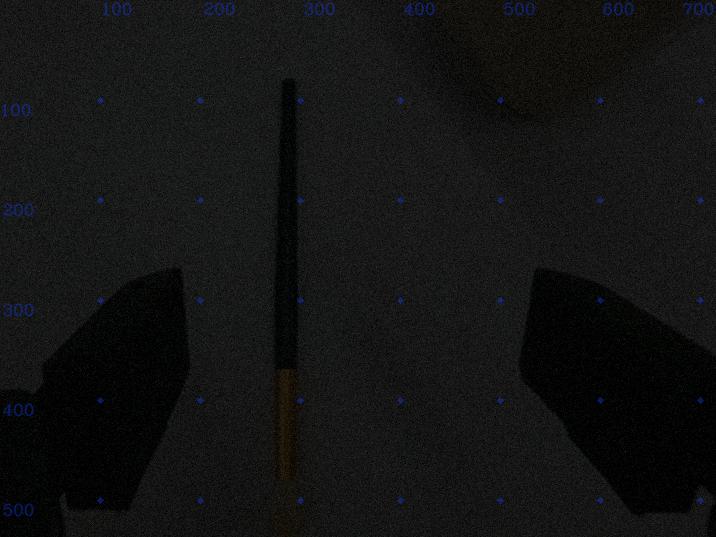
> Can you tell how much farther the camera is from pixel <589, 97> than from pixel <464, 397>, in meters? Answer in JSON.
{"result_m": 0.032}
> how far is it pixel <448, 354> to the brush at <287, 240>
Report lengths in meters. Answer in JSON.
{"result_m": 0.070}
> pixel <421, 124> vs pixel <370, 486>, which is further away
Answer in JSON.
{"result": "pixel <421, 124>"}
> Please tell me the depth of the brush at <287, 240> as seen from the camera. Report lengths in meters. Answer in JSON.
{"result_m": 0.171}
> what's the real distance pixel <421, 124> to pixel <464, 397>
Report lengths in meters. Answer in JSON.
{"result_m": 0.104}
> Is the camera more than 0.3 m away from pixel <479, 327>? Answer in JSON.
{"result": false}
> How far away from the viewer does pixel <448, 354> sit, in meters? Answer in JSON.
{"result_m": 0.177}
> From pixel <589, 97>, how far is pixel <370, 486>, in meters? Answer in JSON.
{"result_m": 0.175}
